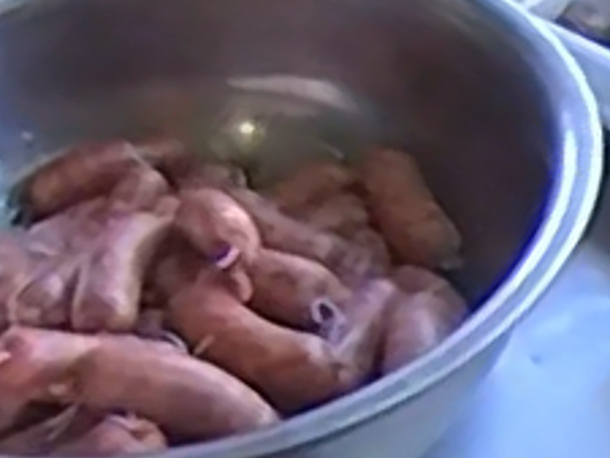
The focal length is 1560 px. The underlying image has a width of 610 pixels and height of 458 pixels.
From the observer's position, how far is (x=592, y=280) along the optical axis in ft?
2.567

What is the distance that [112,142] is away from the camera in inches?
32.75

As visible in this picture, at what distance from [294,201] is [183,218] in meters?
0.104

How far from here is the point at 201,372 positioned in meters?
0.634

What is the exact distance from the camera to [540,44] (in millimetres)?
663

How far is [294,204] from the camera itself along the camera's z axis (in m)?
0.808

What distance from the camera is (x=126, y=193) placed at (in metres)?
0.801

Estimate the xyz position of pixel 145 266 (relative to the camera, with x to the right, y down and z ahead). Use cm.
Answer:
(-7.1, 1.7, 69.9)

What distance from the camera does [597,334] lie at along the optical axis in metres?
0.764

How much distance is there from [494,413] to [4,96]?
30.2cm

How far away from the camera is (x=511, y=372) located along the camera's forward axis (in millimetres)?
736

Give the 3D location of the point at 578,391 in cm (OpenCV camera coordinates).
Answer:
(13.1, 7.8, 74.3)

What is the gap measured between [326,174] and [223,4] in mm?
106

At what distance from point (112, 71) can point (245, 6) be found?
78 millimetres

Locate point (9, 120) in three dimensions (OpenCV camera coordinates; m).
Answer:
(-0.155, -0.057, 0.827)

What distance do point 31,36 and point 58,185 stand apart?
0.079 metres

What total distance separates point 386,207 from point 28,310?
18.8 cm

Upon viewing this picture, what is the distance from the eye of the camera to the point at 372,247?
76.8 cm
